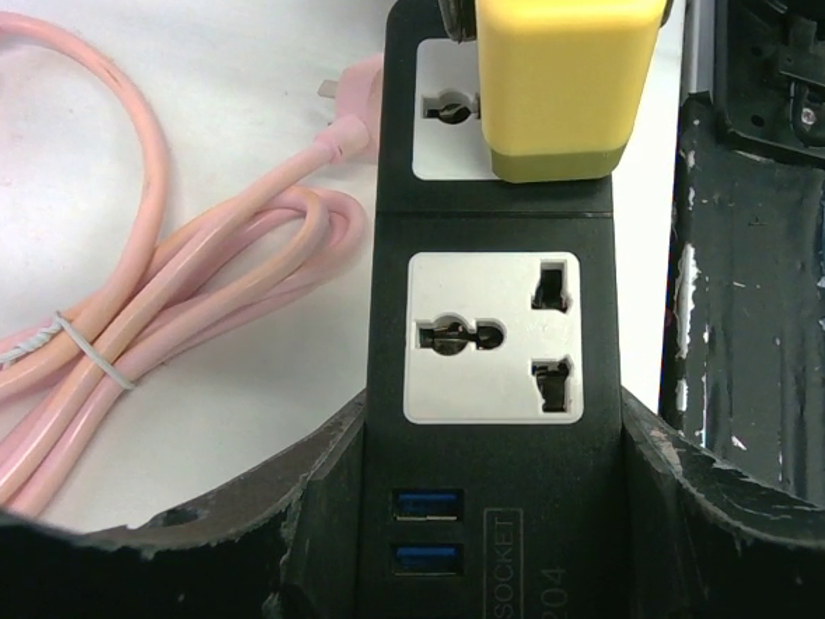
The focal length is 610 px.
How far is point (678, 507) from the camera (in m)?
0.084
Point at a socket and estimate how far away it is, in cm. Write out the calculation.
Position in the image: (493, 308)
Edge pixels: (408, 338), (580, 338)
Apparent size = 580 - 408 = 172 px
Real size ≈ 3.3 cm
Distance = focal length × real size / apparent size = 610 × 3.3 / 172 = 11.7 cm
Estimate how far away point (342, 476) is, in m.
0.099
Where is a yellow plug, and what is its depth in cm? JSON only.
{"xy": [563, 32], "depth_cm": 8.1}
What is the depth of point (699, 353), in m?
0.220
